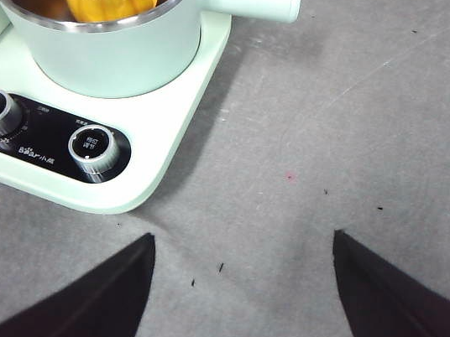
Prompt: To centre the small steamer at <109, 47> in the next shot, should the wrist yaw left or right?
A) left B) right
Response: A) left

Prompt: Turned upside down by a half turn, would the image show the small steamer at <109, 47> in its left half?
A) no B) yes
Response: A) no

